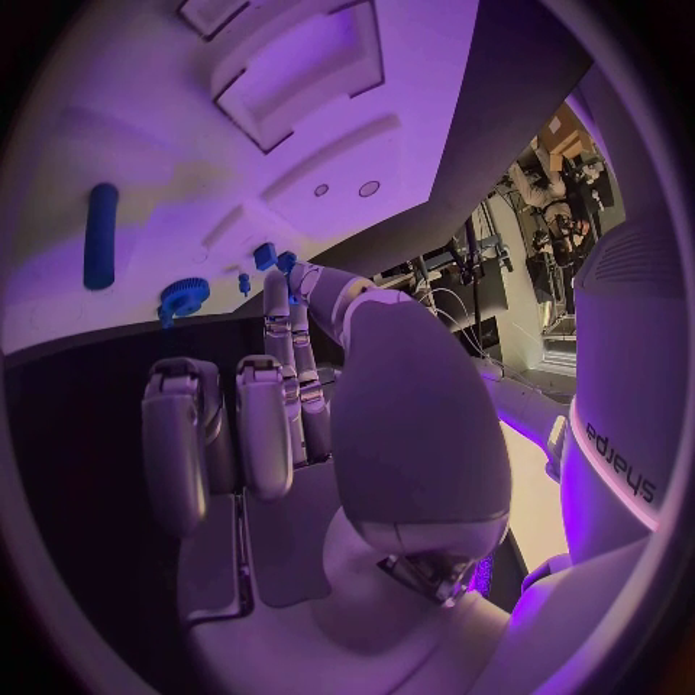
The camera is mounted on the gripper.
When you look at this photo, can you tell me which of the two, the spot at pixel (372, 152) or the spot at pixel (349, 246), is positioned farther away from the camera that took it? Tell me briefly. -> The spot at pixel (349, 246), I'd say.
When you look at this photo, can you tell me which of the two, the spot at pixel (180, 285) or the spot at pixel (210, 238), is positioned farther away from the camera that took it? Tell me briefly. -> The spot at pixel (180, 285), I'd say.
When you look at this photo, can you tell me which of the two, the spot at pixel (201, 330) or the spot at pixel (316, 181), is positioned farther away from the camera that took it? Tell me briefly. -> The spot at pixel (201, 330), I'd say.
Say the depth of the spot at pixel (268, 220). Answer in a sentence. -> It's 15.3 cm away.
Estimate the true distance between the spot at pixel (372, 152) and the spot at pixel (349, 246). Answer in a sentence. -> My estimate is 20.0 cm.
